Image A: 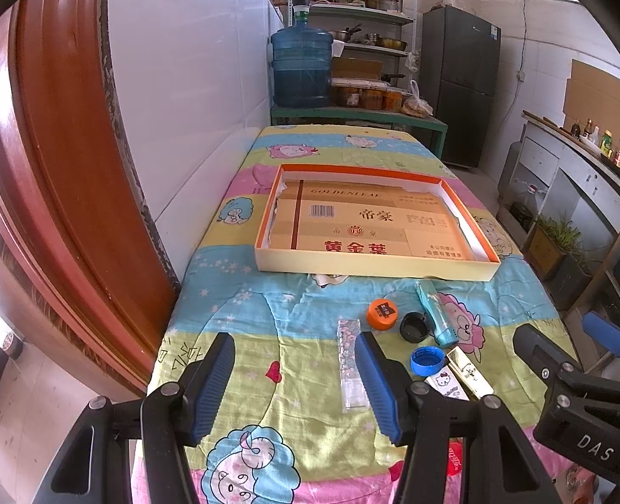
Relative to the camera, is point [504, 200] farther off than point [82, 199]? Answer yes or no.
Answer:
yes
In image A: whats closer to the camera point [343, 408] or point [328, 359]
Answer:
point [343, 408]
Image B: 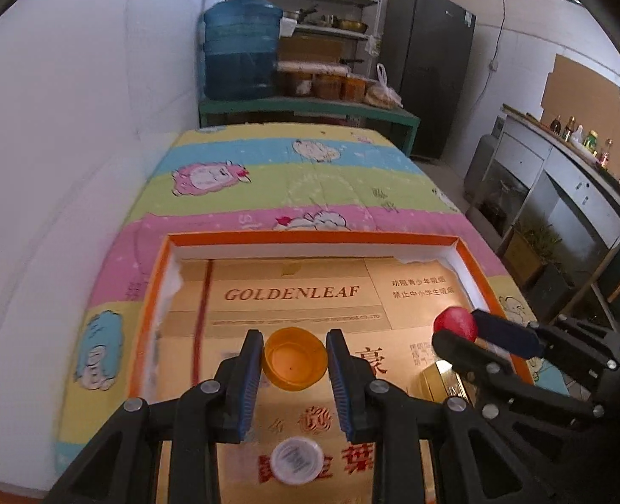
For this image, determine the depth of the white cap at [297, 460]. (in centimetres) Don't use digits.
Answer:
eleven centimetres
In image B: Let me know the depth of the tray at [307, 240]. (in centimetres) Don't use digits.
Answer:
twenty-three centimetres
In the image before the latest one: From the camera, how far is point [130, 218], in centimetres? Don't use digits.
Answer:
nineteen centimetres
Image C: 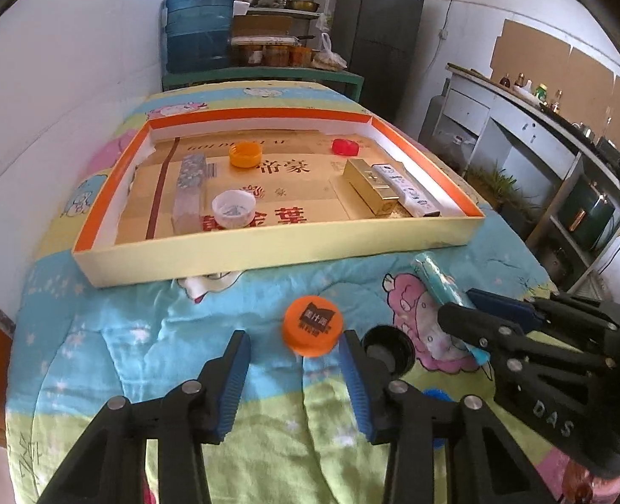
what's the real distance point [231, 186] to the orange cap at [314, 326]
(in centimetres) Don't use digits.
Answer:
fourteen centimetres
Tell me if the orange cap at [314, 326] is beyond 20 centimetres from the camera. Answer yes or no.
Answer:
no
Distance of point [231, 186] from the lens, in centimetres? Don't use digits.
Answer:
twenty centimetres
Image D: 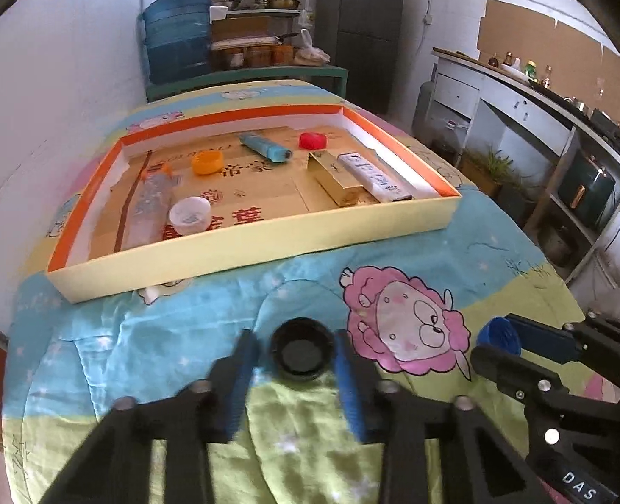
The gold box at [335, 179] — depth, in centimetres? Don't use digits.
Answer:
twenty centimetres
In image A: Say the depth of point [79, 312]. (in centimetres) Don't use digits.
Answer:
seventeen centimetres
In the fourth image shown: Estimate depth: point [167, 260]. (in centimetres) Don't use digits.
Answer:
thirteen centimetres
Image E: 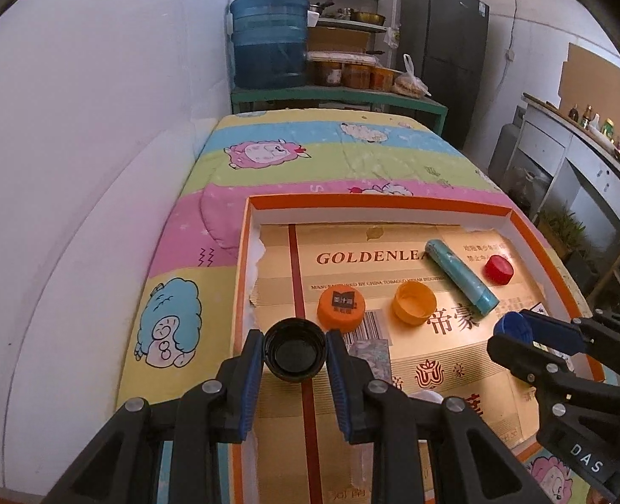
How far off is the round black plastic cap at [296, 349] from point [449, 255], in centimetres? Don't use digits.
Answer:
fifteen centimetres
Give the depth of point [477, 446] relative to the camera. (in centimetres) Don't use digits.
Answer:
five centimetres
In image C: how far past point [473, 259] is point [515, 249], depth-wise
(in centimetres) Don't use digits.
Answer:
three centimetres
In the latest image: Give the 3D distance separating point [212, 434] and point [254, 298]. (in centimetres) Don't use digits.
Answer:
twelve centimetres
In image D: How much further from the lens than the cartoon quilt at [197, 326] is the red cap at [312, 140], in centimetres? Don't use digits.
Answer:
fourteen centimetres
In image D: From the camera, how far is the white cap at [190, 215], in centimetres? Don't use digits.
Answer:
seventeen centimetres
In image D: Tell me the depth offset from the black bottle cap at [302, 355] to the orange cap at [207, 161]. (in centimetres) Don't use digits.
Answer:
ten centimetres
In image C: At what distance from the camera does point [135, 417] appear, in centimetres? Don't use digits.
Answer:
six centimetres
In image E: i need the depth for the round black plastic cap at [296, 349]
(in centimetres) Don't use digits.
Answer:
twelve centimetres
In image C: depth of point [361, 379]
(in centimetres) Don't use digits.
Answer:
eight centimetres
